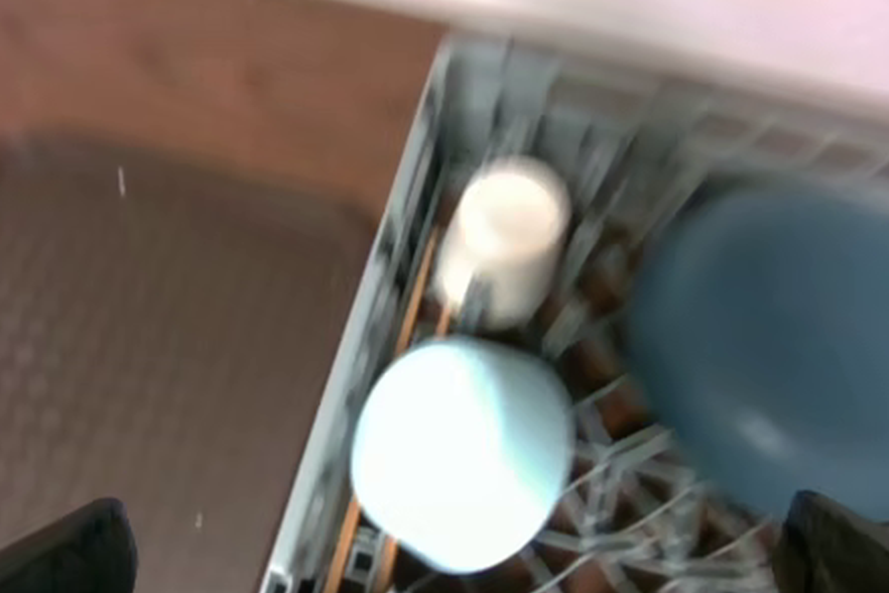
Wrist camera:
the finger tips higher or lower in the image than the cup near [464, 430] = lower
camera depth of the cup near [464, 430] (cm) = 30
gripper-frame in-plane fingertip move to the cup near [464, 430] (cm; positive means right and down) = (1, 10)
